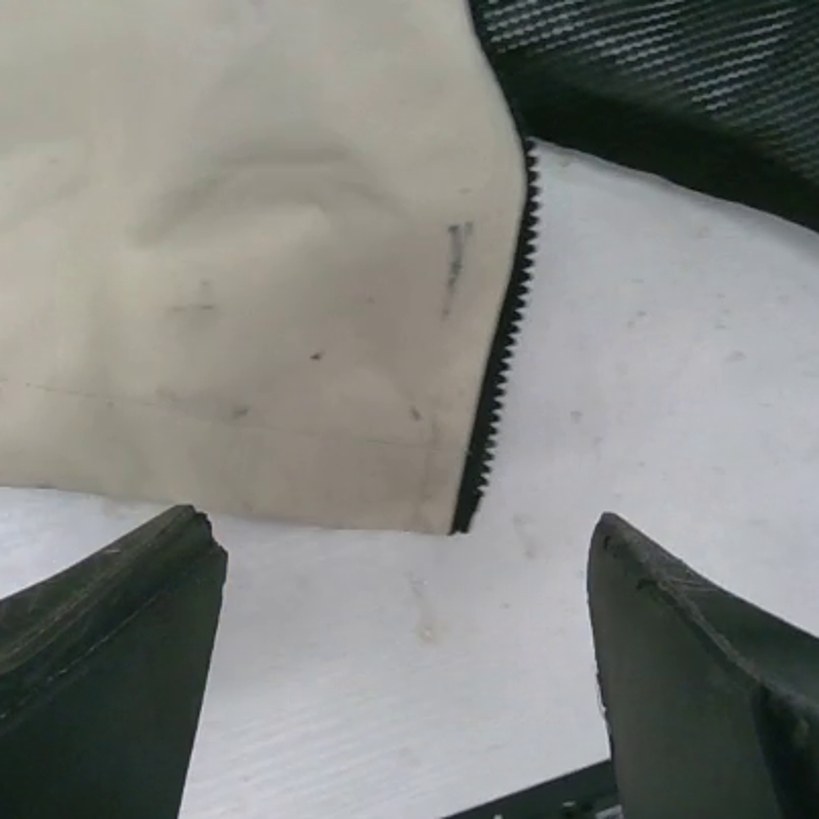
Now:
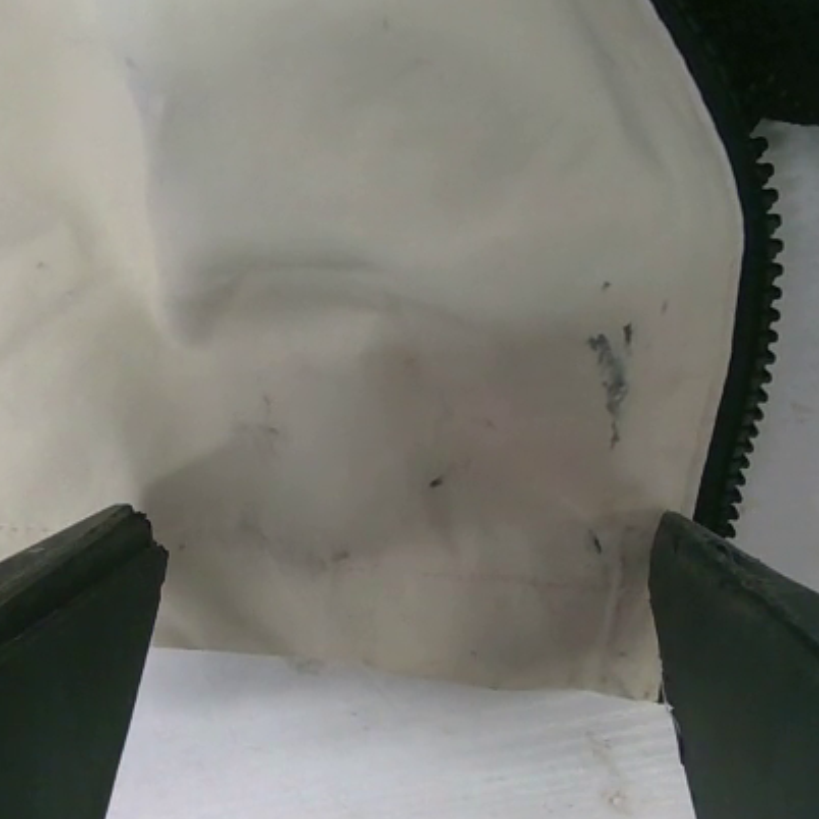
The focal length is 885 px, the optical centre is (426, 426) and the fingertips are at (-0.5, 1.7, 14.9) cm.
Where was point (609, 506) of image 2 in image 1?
[434, 380]
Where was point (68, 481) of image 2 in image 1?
[35, 341]
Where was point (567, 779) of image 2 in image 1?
[391, 616]
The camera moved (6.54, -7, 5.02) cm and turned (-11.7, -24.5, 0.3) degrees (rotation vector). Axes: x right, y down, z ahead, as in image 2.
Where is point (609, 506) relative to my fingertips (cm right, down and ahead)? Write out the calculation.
In image 1: (434, 380)
Lens distortion: small
Without the rotation = (434, 380) rotated by (11.7, 24.5, -0.3) degrees = (847, 175)
Parallax in y = 175 - 506 = -331 px
Pixels from centre = 175 - 426 = -251 px
Depth = (focal length * move down - pixels from centre * move ahead) / parallax = (885 * (-7) - (-251) * 5.02) / (-331) = (-6195 - (-1260.02)) / (-331) = -4934.98 / (-331) = 14.9 cm
Right of the camera = (x - centre x) * depth / focal length = (609 - 426) * 14.9 / 885 = 3.1 cm
Down from the camera = (y - centre y) * depth / focal length = (506 - 426) * 14.9 / 885 = 1.3 cm
From the fingertips = (right, down, depth) - fingertips = (3.1, 1.3, 14.9) - (-0.5, 1.7, 14.9) = (3.6, -0.4, 0.0) cm
Is that point where the fingertips would close? maybe
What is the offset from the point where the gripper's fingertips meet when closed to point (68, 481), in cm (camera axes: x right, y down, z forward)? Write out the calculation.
In image 1: (35, 341)
Lens distortion: small
Without the rotation = (35, 341) rotated by (11.7, 24.5, -0.3) degrees = (430, 167)
Parallax in x = 430 - 68 = 362 px
Pixels from centre = 430 - 426 = 4 px
Depth = (focal length * move right - pixels from centre * move ahead) / parallax = (885 * 6.54 - 4 * 5.02) / 362 = (5787.9 - 20.08) / 362 = 5767.82 / 362 = 15.9 cm
Right of the camera = (x - centre x) * depth / focal length = (68 - 426) * 15.9 / 885 = -6.4 cm
Down from the camera = (y - centre y) * depth / focal length = (481 - 426) * 15.9 / 885 = 1.0 cm
From the fingertips = (right, down, depth) - fingertips = (-6.4, 1.0, 15.9) - (-0.5, 1.7, 14.9) = (-5.9, -0.7, 1.0) cm
Is that point where the fingertips would close? no
